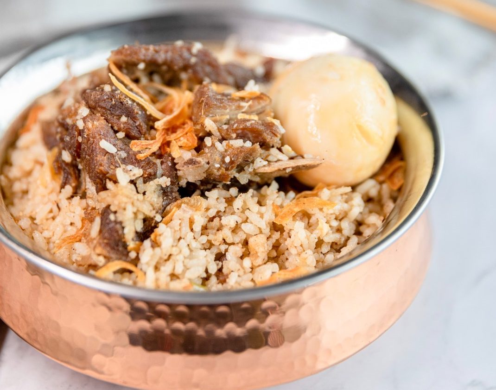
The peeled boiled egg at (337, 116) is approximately 4.1cm in width.
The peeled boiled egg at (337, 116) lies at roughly 27.1cm from the camera.
